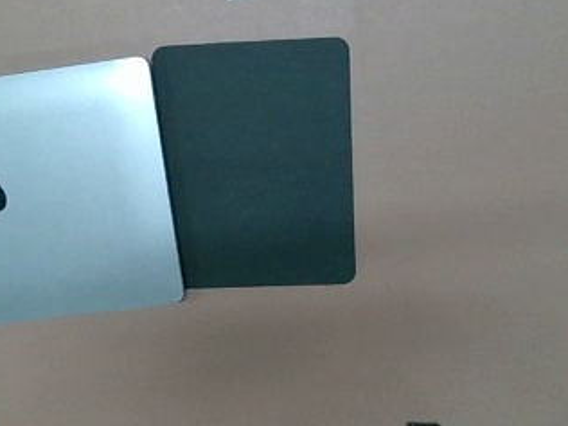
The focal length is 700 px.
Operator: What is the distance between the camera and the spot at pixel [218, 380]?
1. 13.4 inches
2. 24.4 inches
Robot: 2. 24.4 inches
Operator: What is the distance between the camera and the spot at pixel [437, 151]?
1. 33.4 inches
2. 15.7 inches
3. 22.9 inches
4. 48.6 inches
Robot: 3. 22.9 inches
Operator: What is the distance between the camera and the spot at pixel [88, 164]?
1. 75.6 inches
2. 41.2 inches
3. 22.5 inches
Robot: 3. 22.5 inches
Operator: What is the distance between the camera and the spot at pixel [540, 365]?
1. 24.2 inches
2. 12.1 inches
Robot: 1. 24.2 inches
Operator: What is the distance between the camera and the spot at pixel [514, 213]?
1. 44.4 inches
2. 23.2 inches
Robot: 2. 23.2 inches
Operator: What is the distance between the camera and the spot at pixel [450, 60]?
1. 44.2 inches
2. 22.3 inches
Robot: 2. 22.3 inches
